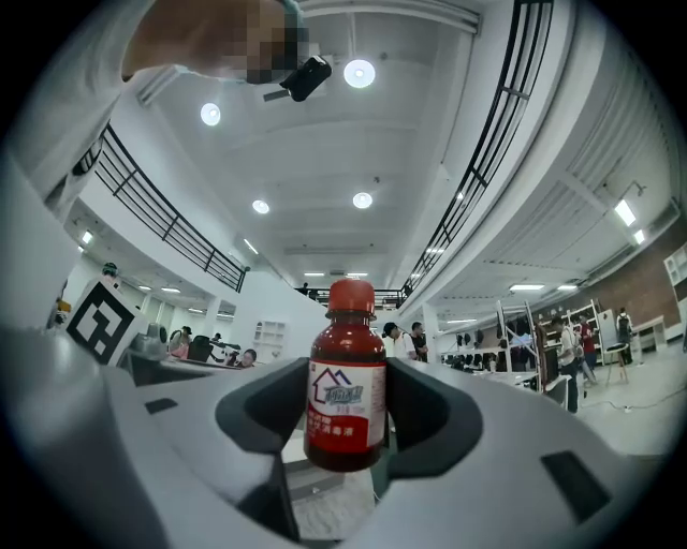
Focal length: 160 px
Input: Estimate the distance between the camera and the surface at (426, 223).
Output: 5.26 m
Input: delta depth the surface at (334, 231) vs the surface at (297, 312)?
Output: 1.92 m
Input: Tell me the distance from the camera to the surface at (479, 362).
Output: 2.27 m
Input: i need the depth for the surface at (395, 214)
Output: 5.51 m
Input: Which object lies further away from the lens, the surface at (375, 131) or the surface at (275, 217)?
Output: the surface at (275, 217)
Input: In three-dimensional space, how far apart are the surface at (297, 312) and the surface at (426, 223)?
Output: 5.20 m
